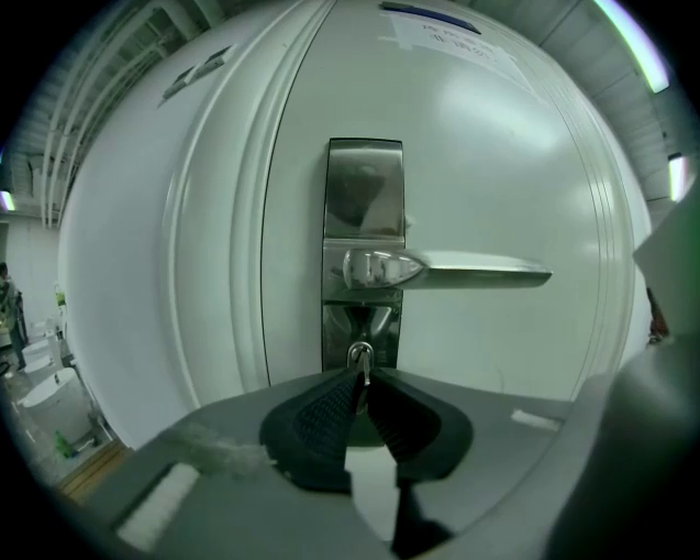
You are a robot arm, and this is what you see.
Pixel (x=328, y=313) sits 0.128 m from the camera.
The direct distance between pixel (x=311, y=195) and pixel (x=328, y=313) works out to 0.098 m.
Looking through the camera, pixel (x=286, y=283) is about 0.132 m away.
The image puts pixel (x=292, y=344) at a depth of 0.134 m.
